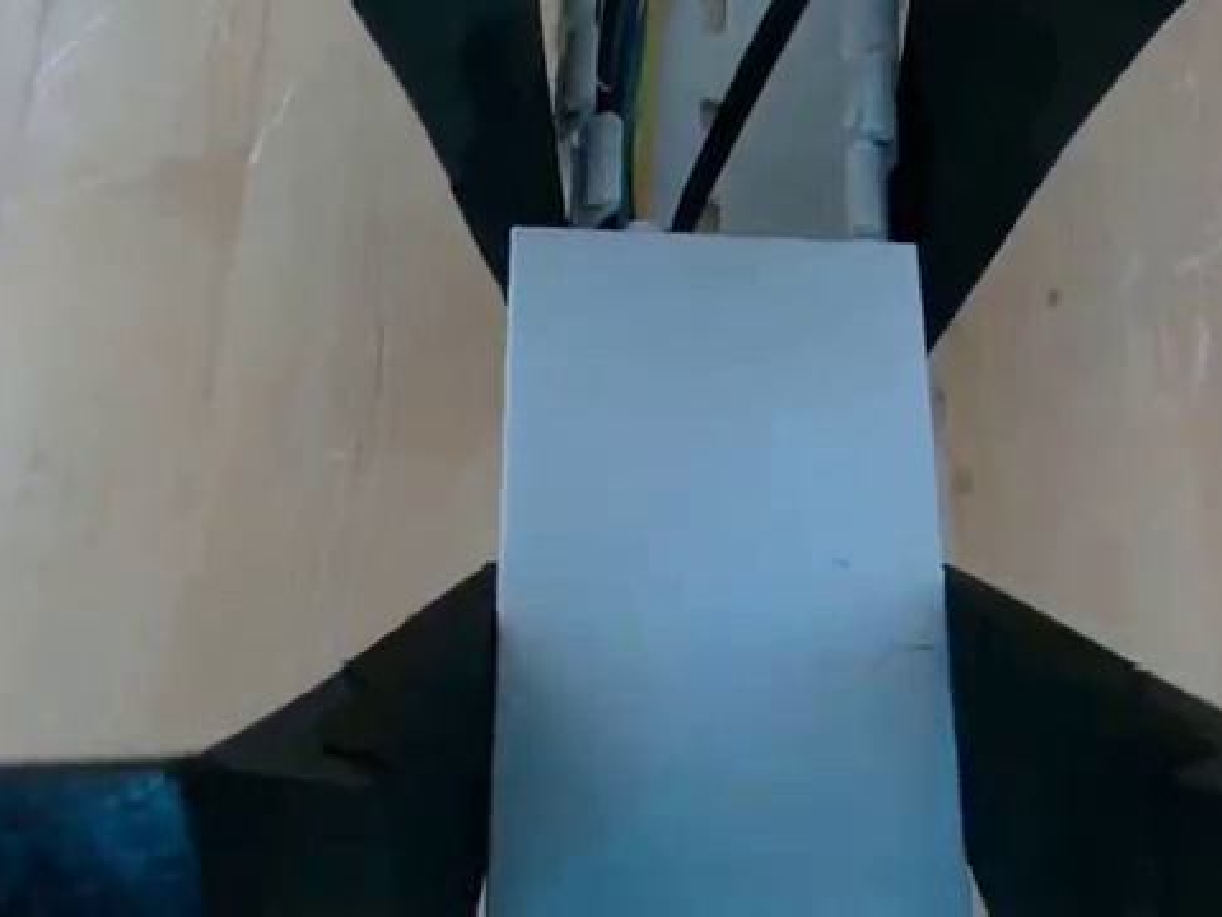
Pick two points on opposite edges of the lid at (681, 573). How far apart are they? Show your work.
Actual size ≈ 4.7 cm
Endpoints: (497, 573), (943, 573)
Size in the image = 943 − 497 = 446 px
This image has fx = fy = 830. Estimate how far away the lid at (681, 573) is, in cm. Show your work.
Depth = focal length × actual size ÷ size in the image = 830 × 4.7 ÷ 446 = 8.7 cm
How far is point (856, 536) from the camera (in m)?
0.09
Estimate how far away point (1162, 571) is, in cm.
13.3
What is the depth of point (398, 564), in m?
0.13
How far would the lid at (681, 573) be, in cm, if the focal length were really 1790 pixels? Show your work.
Depth = focal length × actual size ÷ size in the image = 1790 × 4.7 ÷ 446 = 18.9 cm
